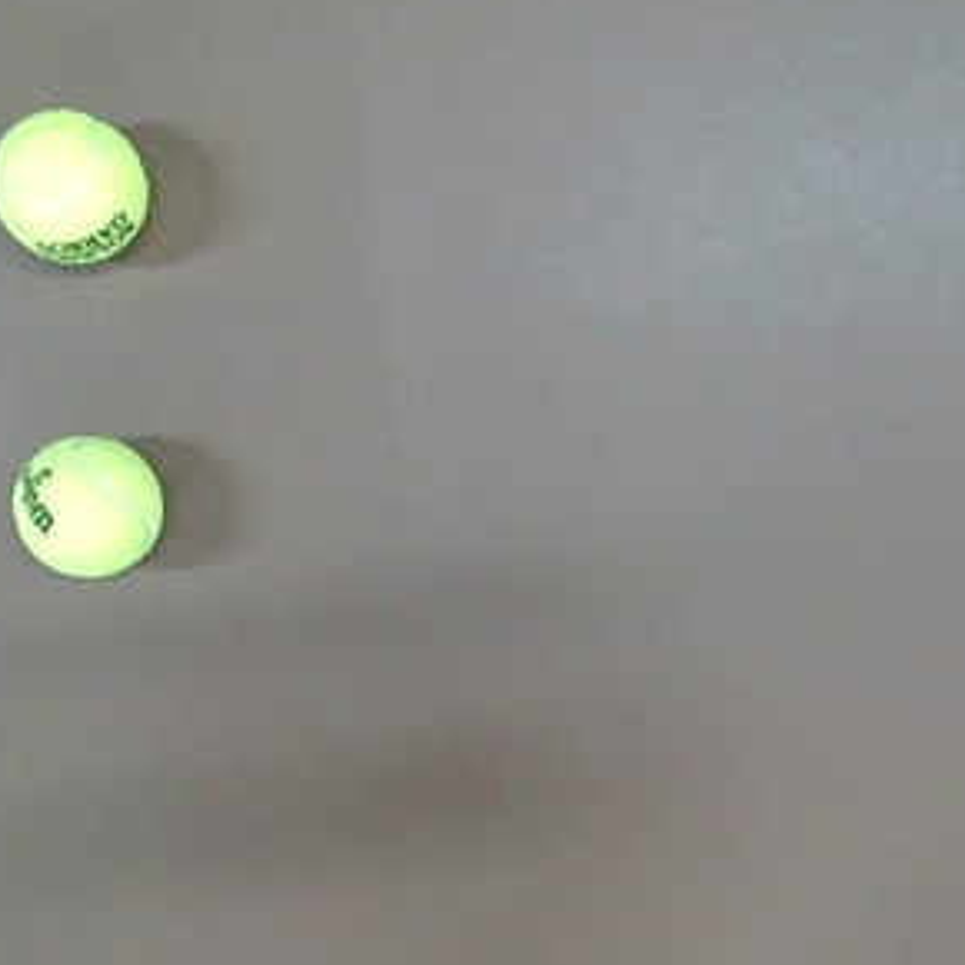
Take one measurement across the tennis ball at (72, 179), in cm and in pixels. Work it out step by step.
Real span ≈ 6.4 cm
Edges: (37, 250), (101, 122)
Span in the image = sqrt((101 - 37)^2 + (250 - 122)^2) = 143 px
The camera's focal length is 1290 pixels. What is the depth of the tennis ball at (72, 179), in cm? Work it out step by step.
Distance from the camera = focal length * real span / span in the image = 1290 * 6.4 / 143 = 57.7 cm
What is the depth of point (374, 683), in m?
0.665
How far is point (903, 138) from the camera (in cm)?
61.8
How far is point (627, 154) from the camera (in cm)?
62.1
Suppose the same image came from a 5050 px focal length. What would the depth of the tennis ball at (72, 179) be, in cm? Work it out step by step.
Distance from the camera = focal length * real span / span in the image = 5050 * 6.4 / 143 = 226.0 cm
